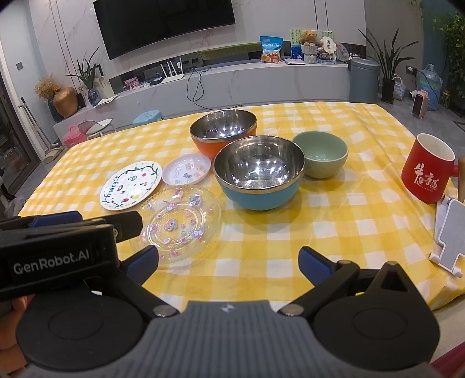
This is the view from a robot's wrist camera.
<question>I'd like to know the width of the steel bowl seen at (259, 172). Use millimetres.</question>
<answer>119</answer>
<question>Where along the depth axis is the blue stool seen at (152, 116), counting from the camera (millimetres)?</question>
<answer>1485</answer>
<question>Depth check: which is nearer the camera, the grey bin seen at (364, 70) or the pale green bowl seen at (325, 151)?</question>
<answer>pale green bowl</answer>
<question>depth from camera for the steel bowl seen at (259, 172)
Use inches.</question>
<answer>12.8</answer>
